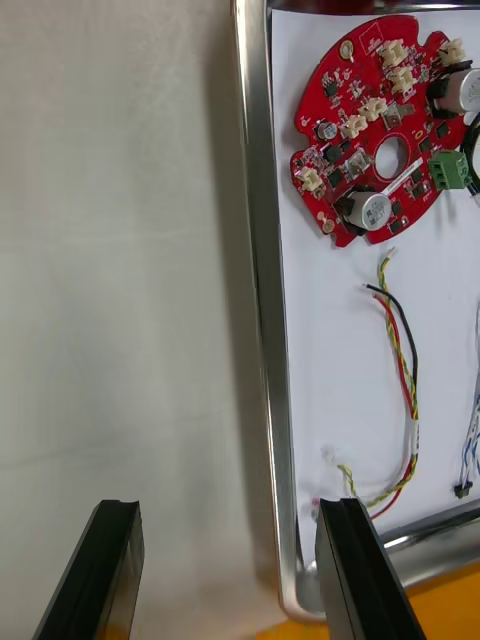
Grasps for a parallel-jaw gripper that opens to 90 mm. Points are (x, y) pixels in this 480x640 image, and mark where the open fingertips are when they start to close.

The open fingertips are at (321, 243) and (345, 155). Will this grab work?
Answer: No

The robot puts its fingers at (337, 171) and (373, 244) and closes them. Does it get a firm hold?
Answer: Yes

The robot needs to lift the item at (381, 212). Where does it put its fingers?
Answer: [[348, 250], [370, 165]]

